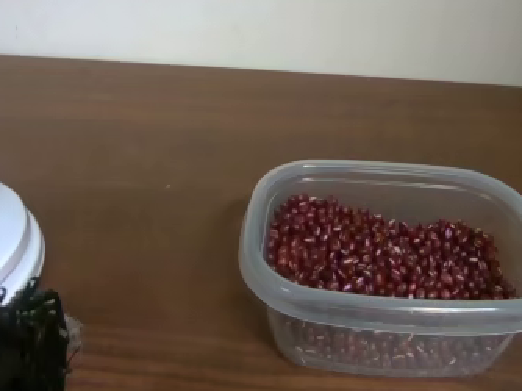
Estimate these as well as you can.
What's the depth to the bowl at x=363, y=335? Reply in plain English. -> Depth: 24.4 centimeters.
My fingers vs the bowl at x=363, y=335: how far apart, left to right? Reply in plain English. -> Roughly 2.2 centimeters right.
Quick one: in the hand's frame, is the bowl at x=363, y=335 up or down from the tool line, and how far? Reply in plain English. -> Moving 11.8 centimeters down aligns it.
